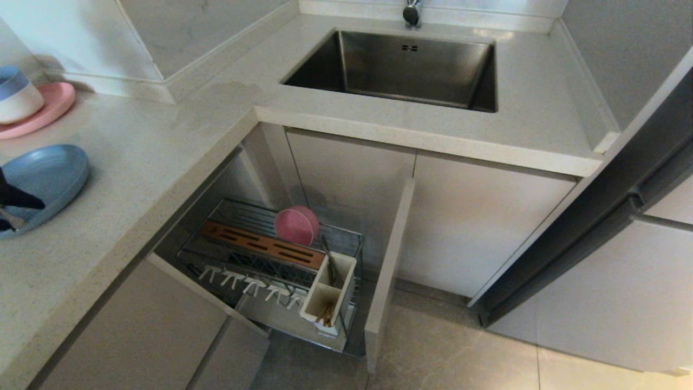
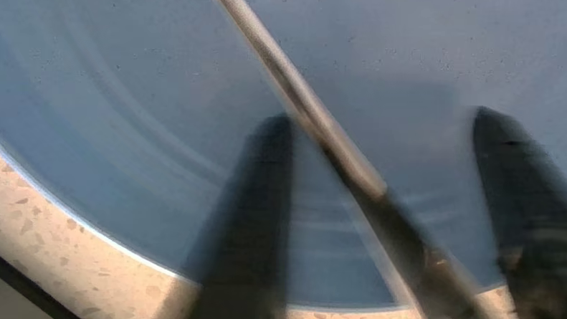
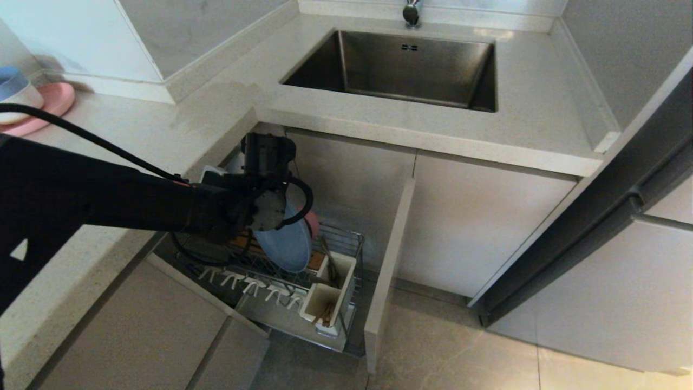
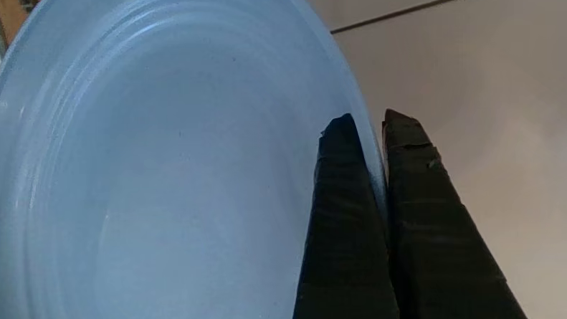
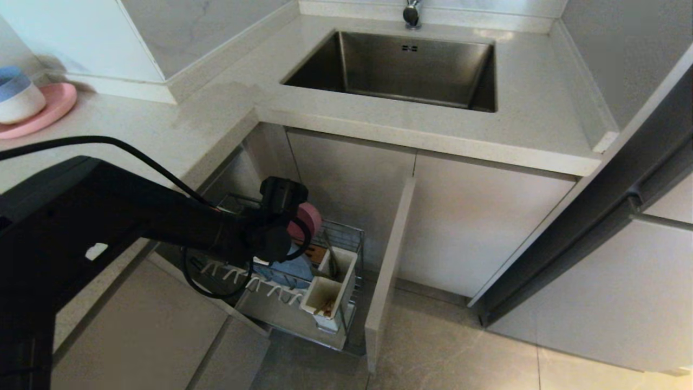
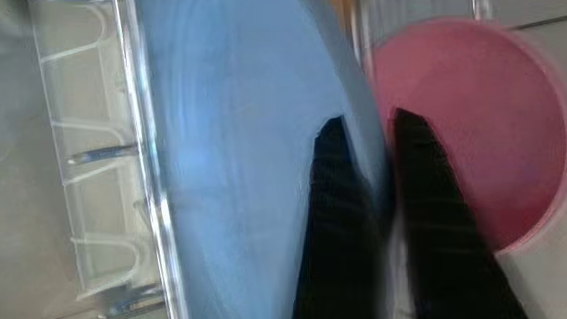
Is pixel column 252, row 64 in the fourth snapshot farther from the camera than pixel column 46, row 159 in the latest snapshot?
No
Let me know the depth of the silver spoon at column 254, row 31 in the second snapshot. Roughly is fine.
Roughly 110 mm
